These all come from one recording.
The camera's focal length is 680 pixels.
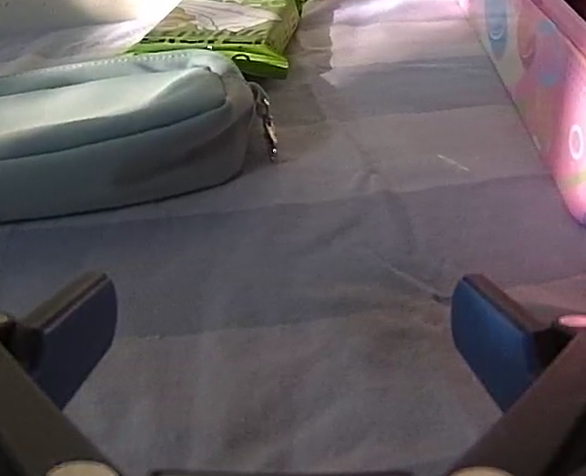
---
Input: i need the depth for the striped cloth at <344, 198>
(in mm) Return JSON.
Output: {"estimate_mm": 273}
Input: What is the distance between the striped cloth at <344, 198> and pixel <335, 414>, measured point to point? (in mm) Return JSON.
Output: {"estimate_mm": 104}
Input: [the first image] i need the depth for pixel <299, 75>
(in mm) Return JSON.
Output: {"estimate_mm": 359}
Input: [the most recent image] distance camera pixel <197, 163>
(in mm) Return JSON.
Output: {"estimate_mm": 272}
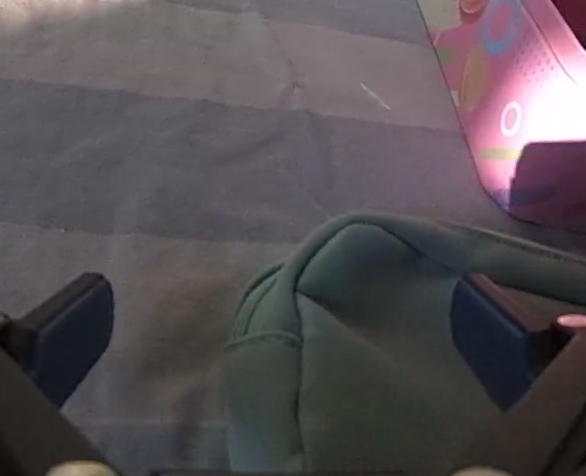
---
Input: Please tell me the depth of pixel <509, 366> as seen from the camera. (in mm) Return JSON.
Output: {"estimate_mm": 113}
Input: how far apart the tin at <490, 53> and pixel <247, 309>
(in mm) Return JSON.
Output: {"estimate_mm": 158}
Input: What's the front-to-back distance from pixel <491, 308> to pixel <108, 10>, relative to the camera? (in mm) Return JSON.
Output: {"estimate_mm": 138}
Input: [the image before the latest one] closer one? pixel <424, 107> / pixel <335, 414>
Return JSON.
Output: {"estimate": "pixel <335, 414>"}
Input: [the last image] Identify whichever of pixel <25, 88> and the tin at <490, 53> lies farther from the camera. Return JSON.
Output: {"estimate": "tin at <490, 53>"}
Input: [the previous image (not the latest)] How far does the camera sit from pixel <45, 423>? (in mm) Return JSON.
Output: {"estimate_mm": 74}
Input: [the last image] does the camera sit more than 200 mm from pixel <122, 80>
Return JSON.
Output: {"estimate": true}
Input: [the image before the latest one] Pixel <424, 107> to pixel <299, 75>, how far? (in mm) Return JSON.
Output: {"estimate_mm": 74}
